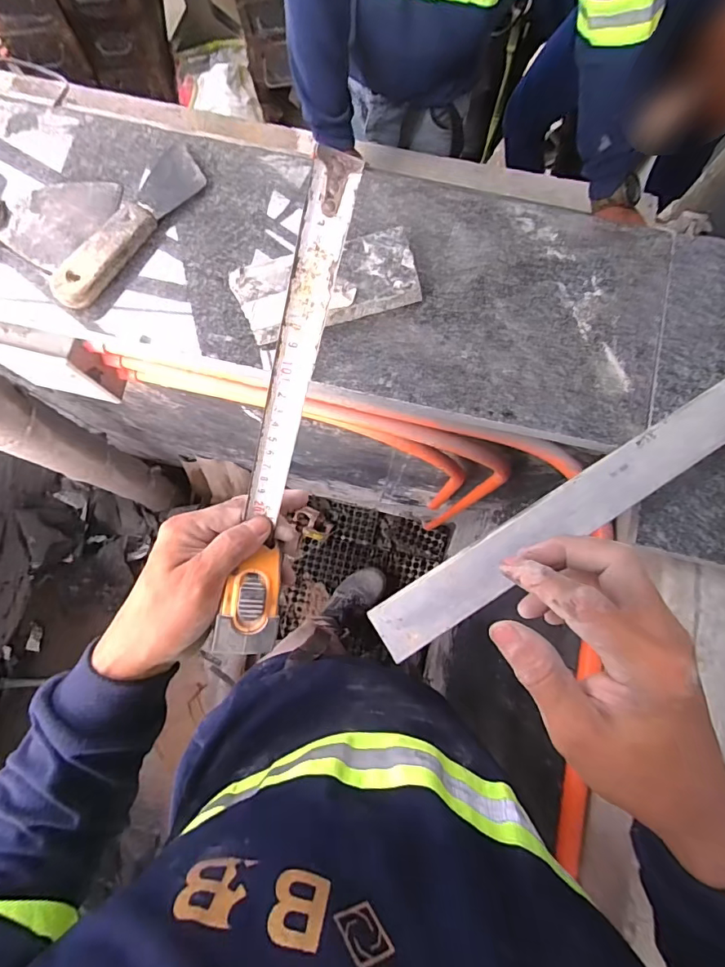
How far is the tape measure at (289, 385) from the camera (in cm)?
27.0
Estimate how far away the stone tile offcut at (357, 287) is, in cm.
38.1
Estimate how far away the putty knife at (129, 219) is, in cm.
38.9
